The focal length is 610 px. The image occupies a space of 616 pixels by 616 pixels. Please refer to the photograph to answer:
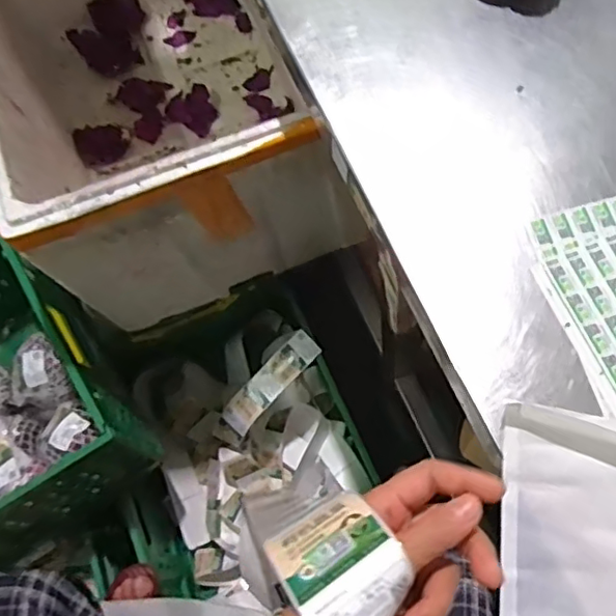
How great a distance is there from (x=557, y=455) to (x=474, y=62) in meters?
0.380

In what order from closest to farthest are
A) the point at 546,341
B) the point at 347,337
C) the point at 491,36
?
the point at 546,341, the point at 491,36, the point at 347,337

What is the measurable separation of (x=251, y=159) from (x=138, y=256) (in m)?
0.216

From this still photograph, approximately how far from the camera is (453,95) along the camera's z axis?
0.565m

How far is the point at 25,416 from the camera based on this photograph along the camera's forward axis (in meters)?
1.047

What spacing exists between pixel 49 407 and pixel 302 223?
0.501 metres

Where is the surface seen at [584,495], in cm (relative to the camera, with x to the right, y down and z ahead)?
(20.4, 13.6, 42.3)

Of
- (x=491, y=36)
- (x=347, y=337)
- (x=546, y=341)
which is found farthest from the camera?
(x=347, y=337)

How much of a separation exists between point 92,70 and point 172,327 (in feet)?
1.682

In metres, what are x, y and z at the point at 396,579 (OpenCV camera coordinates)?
(0.047, 0.136, 0.309)

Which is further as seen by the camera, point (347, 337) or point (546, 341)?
point (347, 337)

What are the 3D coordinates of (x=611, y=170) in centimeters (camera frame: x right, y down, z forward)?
(27.6, -12.5, 51.2)

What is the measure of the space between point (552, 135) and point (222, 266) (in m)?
0.542

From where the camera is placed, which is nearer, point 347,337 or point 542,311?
point 542,311

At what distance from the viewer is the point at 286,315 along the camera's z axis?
1.150m

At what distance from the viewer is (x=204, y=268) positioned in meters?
0.930

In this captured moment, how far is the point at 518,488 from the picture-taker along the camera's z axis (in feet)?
1.415

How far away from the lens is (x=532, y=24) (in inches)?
22.62

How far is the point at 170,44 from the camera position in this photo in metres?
1.213

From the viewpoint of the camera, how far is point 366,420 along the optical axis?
1096 mm

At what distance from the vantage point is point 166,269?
35.60 inches

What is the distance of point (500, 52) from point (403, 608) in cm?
50.1
